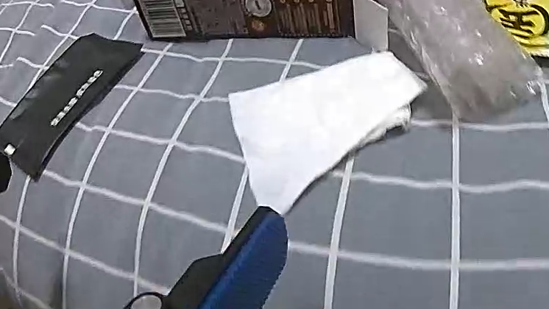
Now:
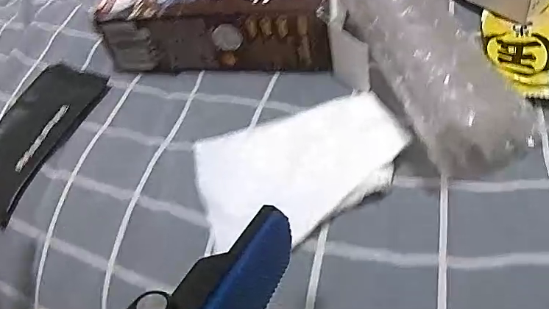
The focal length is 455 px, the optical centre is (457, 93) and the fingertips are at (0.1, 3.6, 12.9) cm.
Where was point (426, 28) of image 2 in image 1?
out of view
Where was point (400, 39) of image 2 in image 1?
out of view
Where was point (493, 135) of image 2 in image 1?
[498, 83]
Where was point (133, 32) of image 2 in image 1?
[169, 0]
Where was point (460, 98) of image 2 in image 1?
[470, 44]
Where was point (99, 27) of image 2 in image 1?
out of view
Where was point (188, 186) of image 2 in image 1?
[224, 130]
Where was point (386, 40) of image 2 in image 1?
[404, 0]
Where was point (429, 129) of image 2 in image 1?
[442, 73]
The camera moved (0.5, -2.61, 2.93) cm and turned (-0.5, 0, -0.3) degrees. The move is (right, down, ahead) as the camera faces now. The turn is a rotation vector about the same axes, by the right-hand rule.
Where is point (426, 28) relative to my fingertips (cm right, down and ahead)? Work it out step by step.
Same point in image 1: out of view, so can't triangulate
Estimated depth ≈ 19.7 cm
Right of the camera = (x - centre x) · depth / focal length = (426 - 457) · 19.7 / 455 = -1.3 cm
Down from the camera = (y - centre y) · depth / focal length = (28 - 93) · 19.7 / 455 = -2.8 cm
Offset = (right, down, depth) - fingertips = (-1.3, -2.8, 19.7) - (0.1, 3.6, 12.9) = (-1.4, -6.4, 6.8) cm
Is that point where the fingertips would close? no
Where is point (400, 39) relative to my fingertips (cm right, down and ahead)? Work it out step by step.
Same point in image 1: out of view, so can't triangulate
Estimated depth ≈ 19.3 cm
Right of the camera = (x - centre x) · depth / focal length = (400 - 457) · 19.3 / 455 = -2.4 cm
Down from the camera = (y - centre y) · depth / focal length = (39 - 93) · 19.3 / 455 = -2.3 cm
Offset = (right, down, depth) - fingertips = (-2.4, -2.3, 19.3) - (0.1, 3.6, 12.9) = (-2.5, -5.9, 6.4) cm
Is that point where the fingertips would close? no
